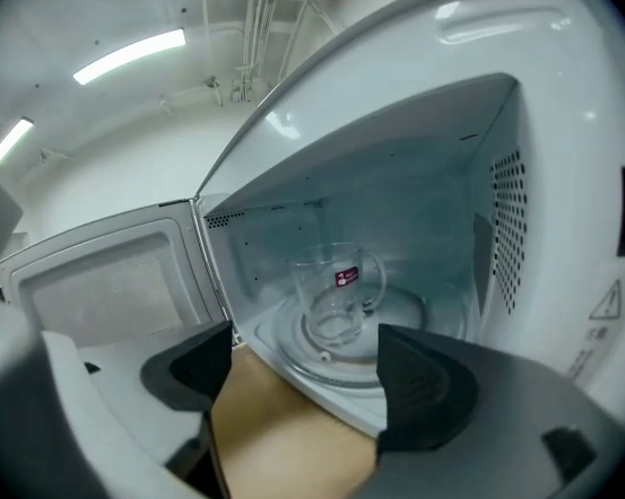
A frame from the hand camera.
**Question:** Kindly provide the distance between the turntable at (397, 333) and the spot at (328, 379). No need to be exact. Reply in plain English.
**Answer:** Around 0.11 m, point to point.

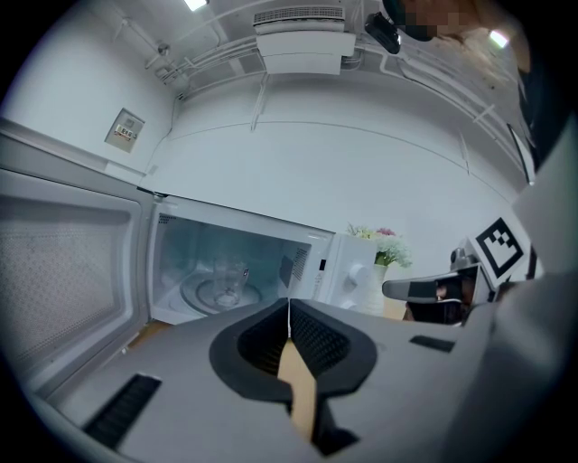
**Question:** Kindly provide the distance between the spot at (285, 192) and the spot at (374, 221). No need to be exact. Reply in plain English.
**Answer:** Around 0.78 m, point to point.

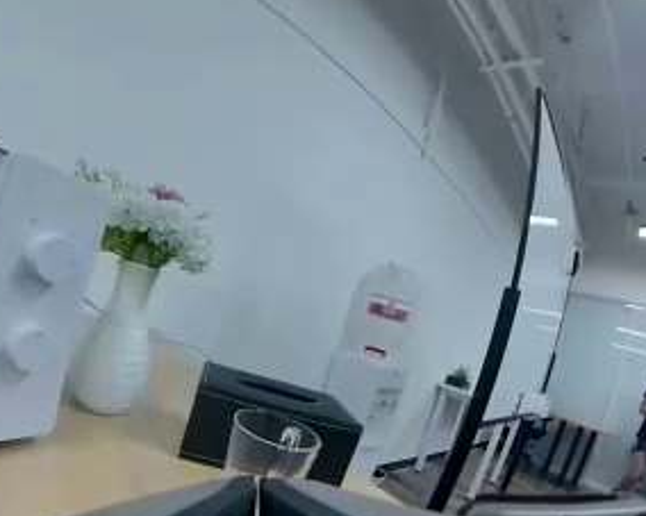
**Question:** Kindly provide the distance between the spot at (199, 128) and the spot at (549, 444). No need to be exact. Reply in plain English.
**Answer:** Around 4.82 m, point to point.

